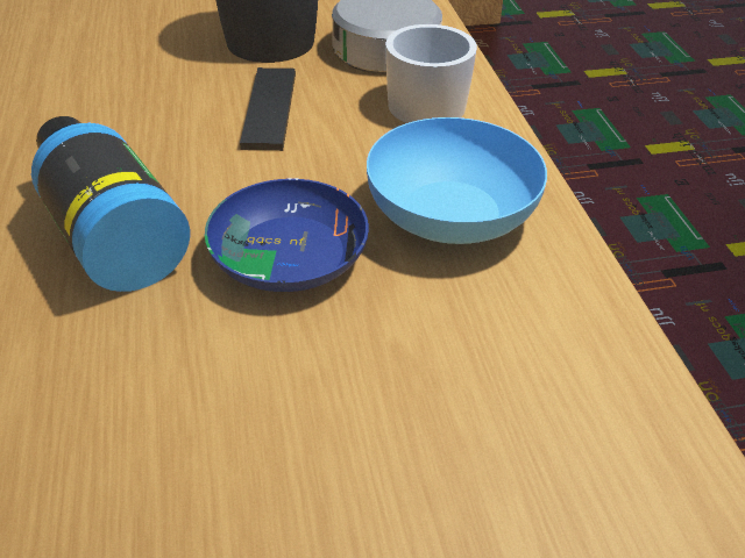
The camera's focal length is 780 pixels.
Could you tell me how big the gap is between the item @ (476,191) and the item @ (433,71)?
About 4.2 cm

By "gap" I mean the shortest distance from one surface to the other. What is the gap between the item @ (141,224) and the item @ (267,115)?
About 7.6 cm

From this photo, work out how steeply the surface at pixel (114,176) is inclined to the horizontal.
About 6 degrees

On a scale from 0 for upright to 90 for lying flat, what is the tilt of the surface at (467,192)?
About 90 degrees

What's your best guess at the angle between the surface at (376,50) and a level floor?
About 90 degrees

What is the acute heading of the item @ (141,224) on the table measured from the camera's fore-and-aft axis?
About 35 degrees

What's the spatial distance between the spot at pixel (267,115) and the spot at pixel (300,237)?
About 13.0 cm

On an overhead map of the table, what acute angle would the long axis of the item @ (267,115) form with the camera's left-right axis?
About 89 degrees

